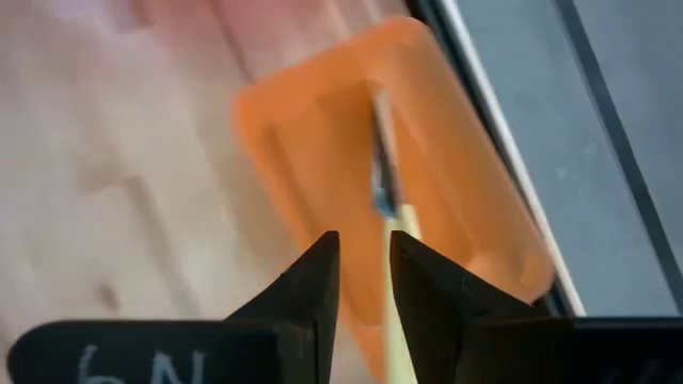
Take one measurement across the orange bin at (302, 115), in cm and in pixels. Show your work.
True size ≈ 14.3 cm
Edges: (298, 243), (489, 142)
Apparent size = √((489 − 298)² + (243 − 142)²) = 216 px
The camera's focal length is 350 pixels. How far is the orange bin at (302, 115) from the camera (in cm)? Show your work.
Depth = focal length × true size ÷ apparent size = 350 × 14.3 ÷ 216 = 23.2 cm
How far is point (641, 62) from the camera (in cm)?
128.2
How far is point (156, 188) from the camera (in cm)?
23.5
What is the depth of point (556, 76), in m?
1.21
